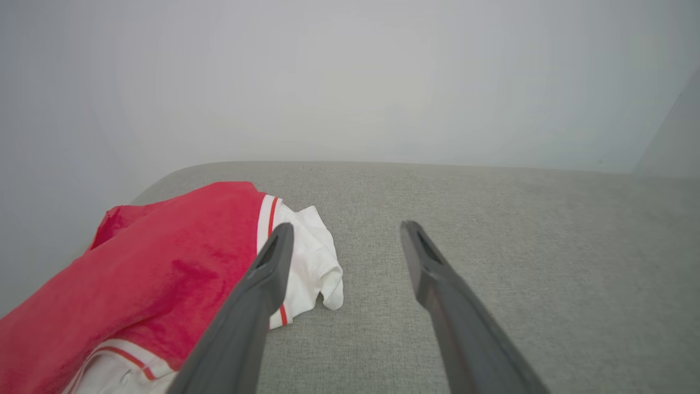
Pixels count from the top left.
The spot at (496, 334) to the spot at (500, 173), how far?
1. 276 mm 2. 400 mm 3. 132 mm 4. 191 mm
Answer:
2. 400 mm
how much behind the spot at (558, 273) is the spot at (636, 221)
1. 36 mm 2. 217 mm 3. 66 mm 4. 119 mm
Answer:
3. 66 mm
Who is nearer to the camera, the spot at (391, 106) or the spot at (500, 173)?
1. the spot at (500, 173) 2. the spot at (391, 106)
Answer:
1. the spot at (500, 173)
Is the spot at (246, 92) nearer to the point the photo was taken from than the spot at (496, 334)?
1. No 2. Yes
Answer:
1. No
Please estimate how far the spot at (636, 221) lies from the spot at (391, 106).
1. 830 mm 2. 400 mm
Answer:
2. 400 mm
